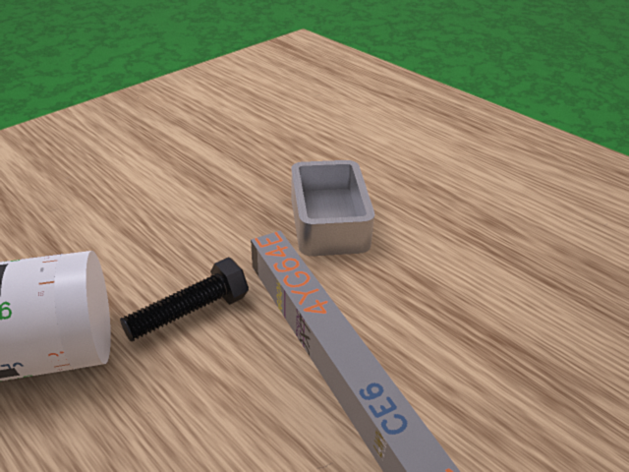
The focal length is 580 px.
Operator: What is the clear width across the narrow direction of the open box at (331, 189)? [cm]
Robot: ~4.1cm.
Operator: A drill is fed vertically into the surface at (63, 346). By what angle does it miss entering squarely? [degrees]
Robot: ~79°.
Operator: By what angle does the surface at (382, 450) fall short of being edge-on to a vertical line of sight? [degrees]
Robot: ~0°.
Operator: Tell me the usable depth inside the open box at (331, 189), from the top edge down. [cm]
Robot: ~2.3cm.
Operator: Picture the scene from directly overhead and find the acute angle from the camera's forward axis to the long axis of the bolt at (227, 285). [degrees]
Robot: ~51°.
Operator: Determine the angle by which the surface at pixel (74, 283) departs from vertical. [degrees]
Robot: ~70°.
